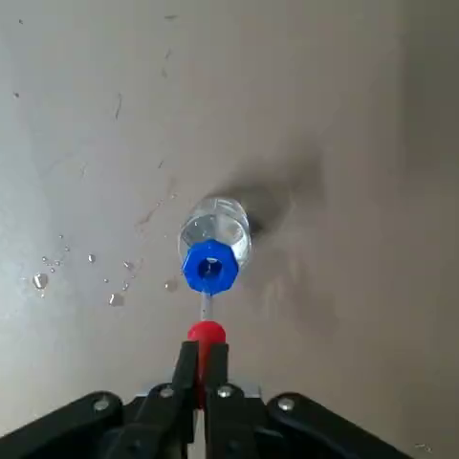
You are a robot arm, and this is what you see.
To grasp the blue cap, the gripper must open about 34mm.
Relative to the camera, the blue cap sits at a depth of 240mm.
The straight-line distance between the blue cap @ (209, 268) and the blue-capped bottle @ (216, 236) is 24mm.
